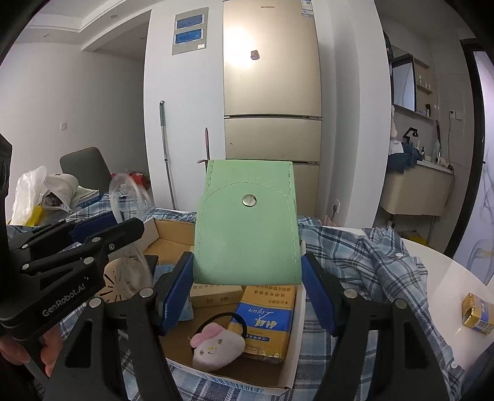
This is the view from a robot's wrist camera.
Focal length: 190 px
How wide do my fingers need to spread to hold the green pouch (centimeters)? 6.8 cm.
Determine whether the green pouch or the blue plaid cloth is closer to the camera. The green pouch.
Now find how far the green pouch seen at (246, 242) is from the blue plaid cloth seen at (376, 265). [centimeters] 17.4 cm.
